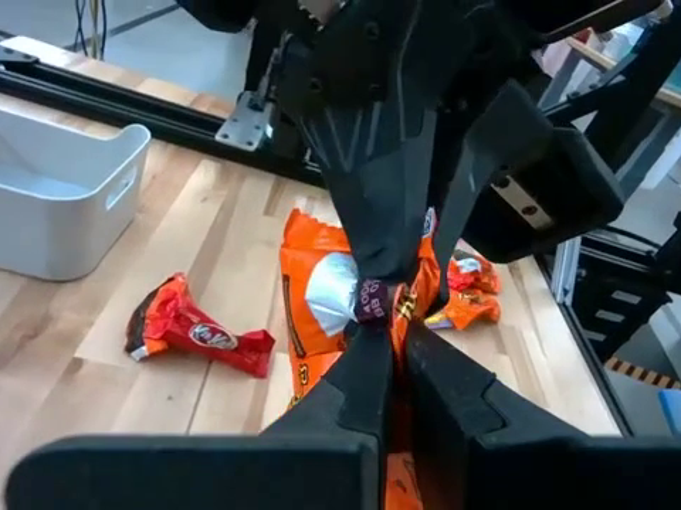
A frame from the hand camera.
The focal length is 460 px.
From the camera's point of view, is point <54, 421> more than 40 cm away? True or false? False.
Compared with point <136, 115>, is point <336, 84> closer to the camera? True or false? True.
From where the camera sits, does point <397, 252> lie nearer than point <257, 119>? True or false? True.
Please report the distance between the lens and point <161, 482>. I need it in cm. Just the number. 3.6
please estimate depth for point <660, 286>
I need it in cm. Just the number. 65.6
